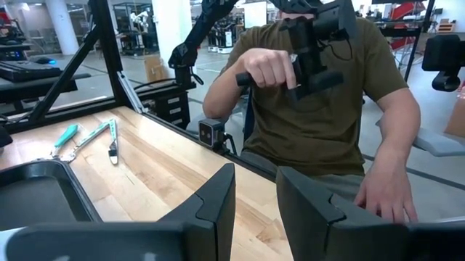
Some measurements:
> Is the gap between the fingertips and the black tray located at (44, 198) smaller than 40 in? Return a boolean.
true
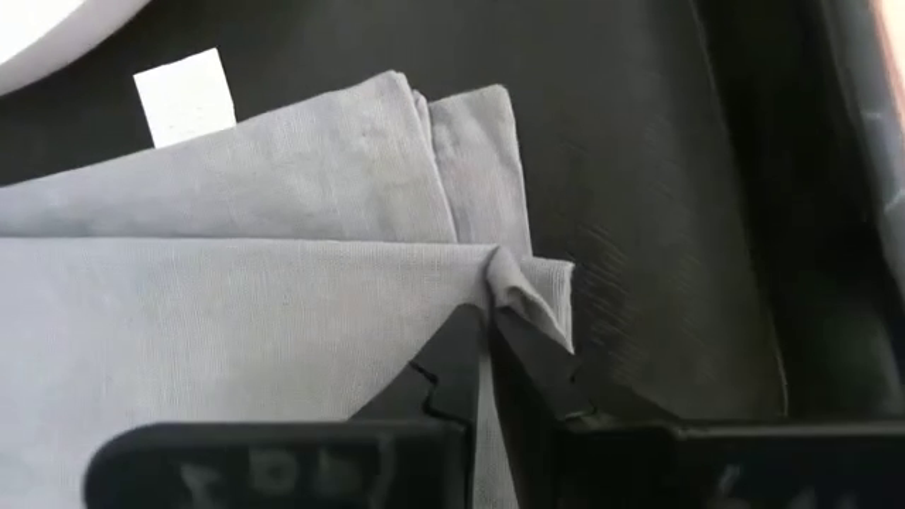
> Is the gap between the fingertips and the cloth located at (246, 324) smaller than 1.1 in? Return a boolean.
false
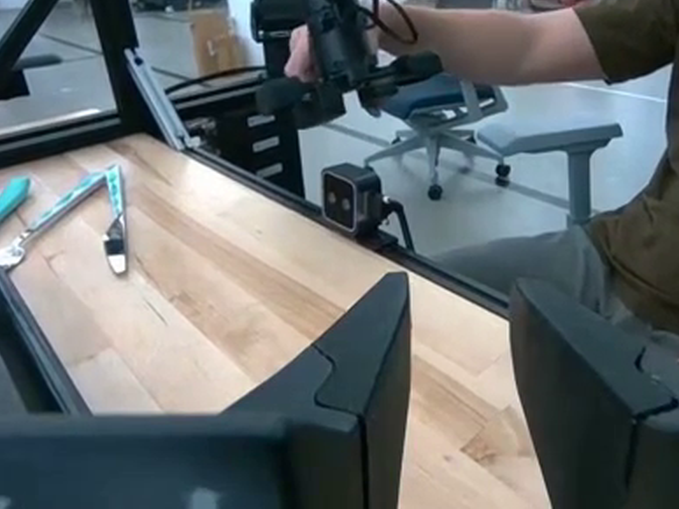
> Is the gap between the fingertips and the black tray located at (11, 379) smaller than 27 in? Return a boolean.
true
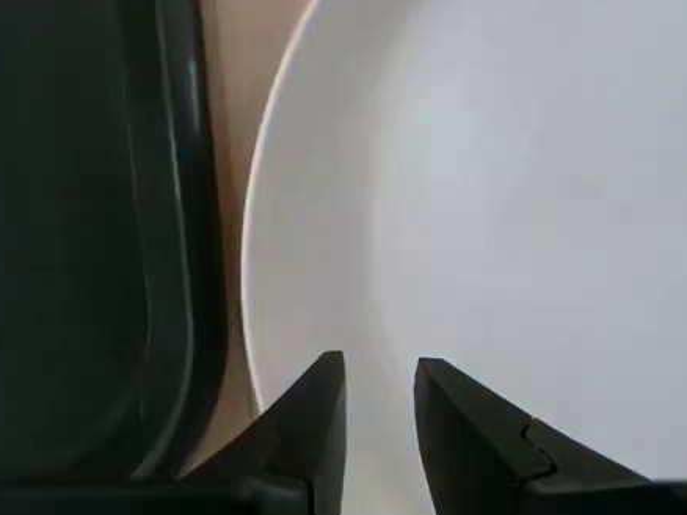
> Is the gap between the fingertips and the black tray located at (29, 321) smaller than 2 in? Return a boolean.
false
